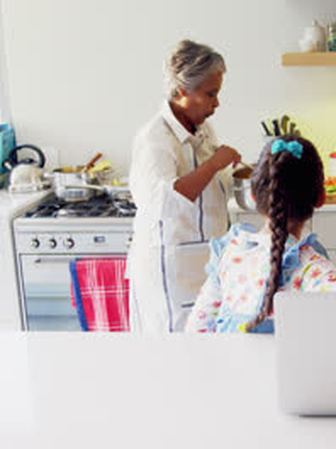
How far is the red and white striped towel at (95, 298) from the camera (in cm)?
262.9
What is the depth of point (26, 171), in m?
2.986
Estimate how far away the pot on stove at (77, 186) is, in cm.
290.5
